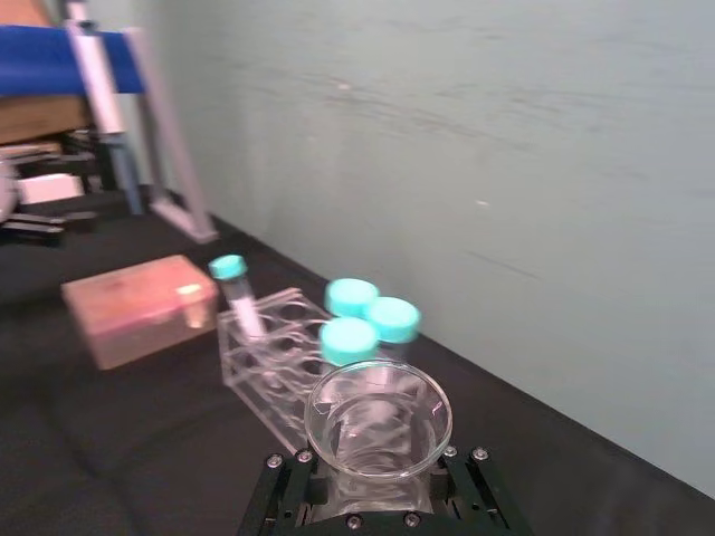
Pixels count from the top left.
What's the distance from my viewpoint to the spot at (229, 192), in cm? 123.3 cm
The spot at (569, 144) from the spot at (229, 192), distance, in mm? 919 mm
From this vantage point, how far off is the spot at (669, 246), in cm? 51.8 cm
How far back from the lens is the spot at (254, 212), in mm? 1175 mm
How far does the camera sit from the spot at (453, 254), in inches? 29.7 in
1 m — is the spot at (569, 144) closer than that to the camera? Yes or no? Yes
